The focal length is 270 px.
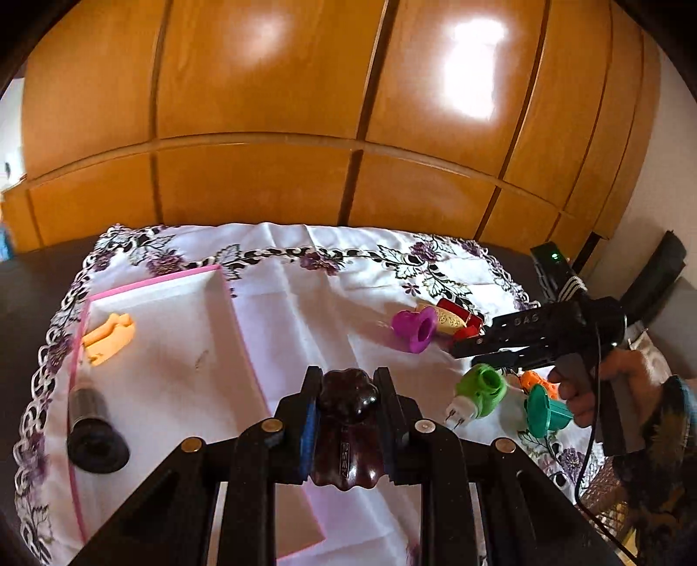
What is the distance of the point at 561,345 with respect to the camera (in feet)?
0.566

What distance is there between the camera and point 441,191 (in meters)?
0.543

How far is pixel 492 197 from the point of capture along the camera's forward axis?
584 mm

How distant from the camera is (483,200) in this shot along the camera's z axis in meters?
0.582

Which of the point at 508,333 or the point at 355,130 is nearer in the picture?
the point at 508,333

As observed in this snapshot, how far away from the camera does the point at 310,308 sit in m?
0.317

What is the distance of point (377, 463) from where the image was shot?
0.096 metres

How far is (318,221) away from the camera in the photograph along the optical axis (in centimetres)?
52.8

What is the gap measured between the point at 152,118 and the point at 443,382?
1.956 ft

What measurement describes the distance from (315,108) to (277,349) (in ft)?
1.286

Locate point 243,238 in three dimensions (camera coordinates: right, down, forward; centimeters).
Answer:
(-16.5, -10.4, 39.7)

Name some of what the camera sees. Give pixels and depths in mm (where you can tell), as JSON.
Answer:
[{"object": "wooden wardrobe", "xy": [305, 109], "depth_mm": 362}, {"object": "black cylinder", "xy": [94, 429]}, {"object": "orange block", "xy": [538, 381], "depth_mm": 269}, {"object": "embroidered white cloth", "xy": [305, 296], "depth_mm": 331}]

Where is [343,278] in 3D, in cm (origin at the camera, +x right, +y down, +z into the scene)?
(-0.4, -3.5, 37.6)

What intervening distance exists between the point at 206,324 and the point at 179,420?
111 mm

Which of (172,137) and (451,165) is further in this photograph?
(451,165)

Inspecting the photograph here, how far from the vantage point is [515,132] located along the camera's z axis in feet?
1.500

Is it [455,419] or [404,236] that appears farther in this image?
[404,236]

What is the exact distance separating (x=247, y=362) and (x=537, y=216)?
0.891 metres
